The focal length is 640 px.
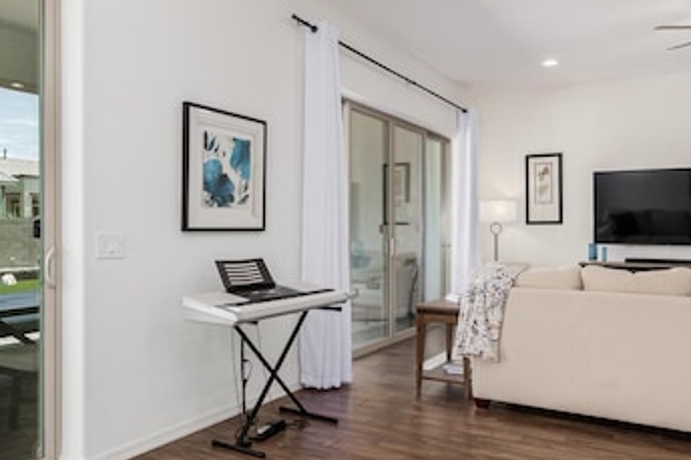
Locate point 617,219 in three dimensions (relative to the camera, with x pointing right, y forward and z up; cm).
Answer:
(297, 706, 11)

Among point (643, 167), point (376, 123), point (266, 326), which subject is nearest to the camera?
point (266, 326)

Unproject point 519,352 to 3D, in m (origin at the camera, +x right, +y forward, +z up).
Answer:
(1.06, 3.93, -0.75)

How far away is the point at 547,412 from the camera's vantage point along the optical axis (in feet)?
13.2

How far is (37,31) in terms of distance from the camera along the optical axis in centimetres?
290

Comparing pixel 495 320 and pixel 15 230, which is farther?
pixel 495 320

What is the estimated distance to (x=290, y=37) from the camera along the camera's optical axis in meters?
4.36

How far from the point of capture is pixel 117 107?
3.06 meters

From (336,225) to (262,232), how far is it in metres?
0.68

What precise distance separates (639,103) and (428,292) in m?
3.12

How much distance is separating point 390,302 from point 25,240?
3.99 meters

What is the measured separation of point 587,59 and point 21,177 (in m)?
5.48

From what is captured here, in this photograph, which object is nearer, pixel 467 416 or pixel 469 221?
pixel 467 416

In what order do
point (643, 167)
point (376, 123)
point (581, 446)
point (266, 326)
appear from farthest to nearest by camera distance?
point (643, 167) → point (376, 123) → point (266, 326) → point (581, 446)

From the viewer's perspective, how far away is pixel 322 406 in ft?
13.5

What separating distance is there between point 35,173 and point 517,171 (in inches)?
237

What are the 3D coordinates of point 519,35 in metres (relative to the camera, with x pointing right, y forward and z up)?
(1.53, 5.69, 1.72)

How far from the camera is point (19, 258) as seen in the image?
2.84m

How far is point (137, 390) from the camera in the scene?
10.5 ft

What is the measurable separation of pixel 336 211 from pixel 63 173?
2.08 metres

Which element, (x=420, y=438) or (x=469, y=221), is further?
(x=469, y=221)

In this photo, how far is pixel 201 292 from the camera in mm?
3575

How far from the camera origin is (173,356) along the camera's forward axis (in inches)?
135
